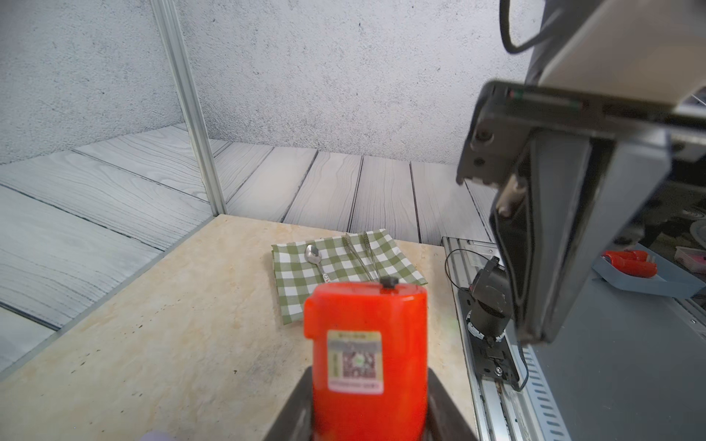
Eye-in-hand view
**Not the pixel distance, the real one: how far is the spot at (106, 414) from the spot at (220, 375) in inches?**
approximately 5.4 inches

**Is there a spoon in this image? Write 1 for yes and 0 for no.**
1

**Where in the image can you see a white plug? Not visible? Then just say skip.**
skip

